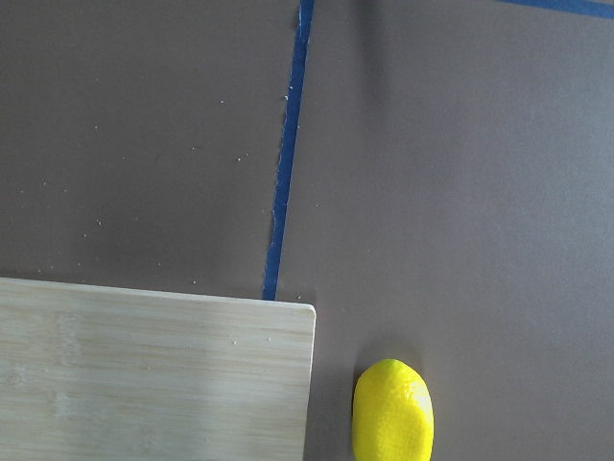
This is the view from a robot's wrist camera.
Prompt: Determine whether the spot at x=88, y=113 is located at a distance greater than 60 cm from the camera.
Response: nope

Prompt: please estimate depth for the spot at x=328, y=405
[cm]
Response: 33.5

Prompt: At what distance from the camera does the spot at x=215, y=358 appear? [cm]
Response: 32.3

Prompt: the camera and the spot at x=511, y=165 more than 14 cm apart?
Response: yep

Prompt: depth of the spot at x=479, y=370
[cm]
Response: 33.8

Prompt: how far the spot at x=187, y=286 from the spot at x=511, y=165
[cm]
Response: 25.8

Prompt: Along the viewing direction, how far away is the spot at x=187, y=286? [cm]
Response: 32.9

Prompt: What is the distance between the camera and the spot at x=258, y=315? [cm]
Response: 32.4

